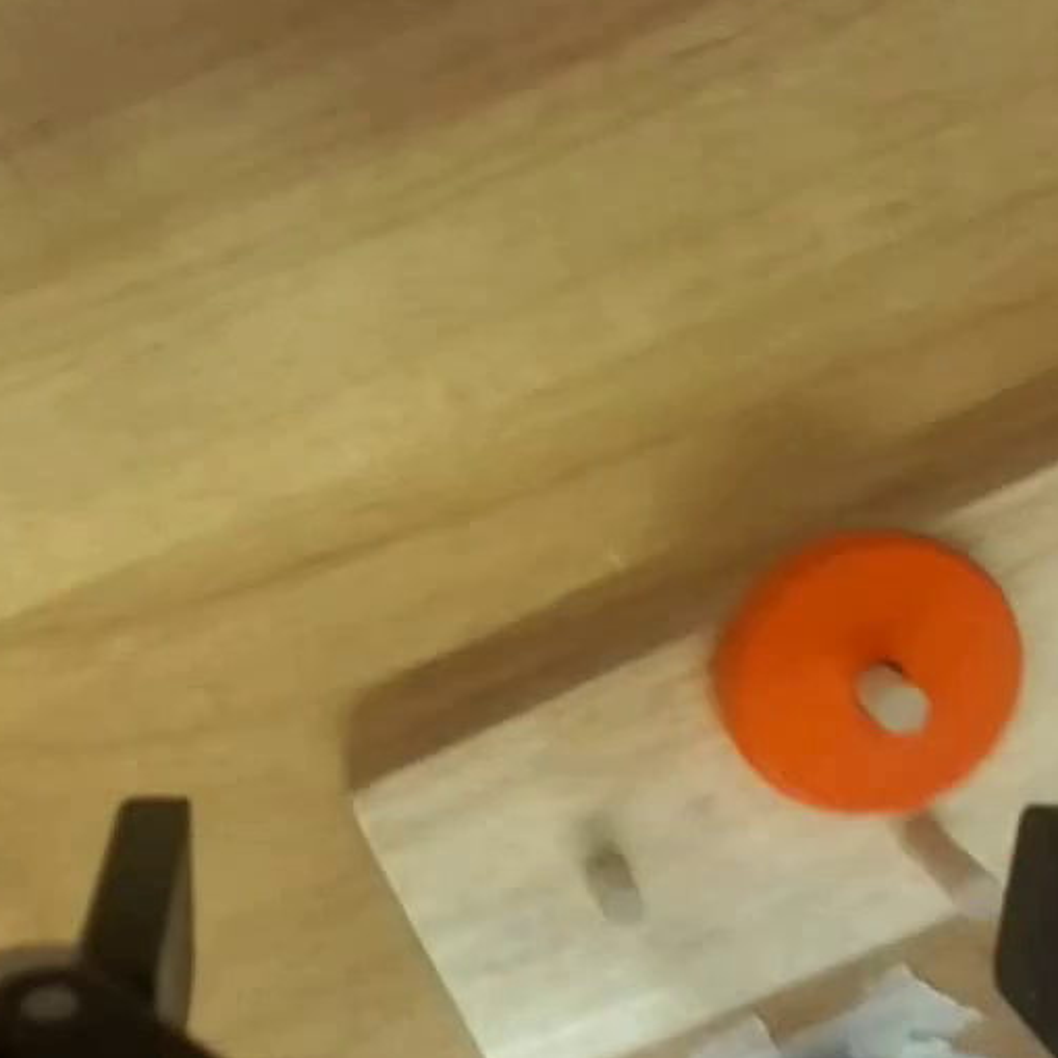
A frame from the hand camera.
the disc near (855, 755) camera distance:
195 millimetres
the disc near (855, 755) breadth:
37 millimetres
Euclidean the single short dowel near (614, 886)–the disc near (855, 755):
37 millimetres
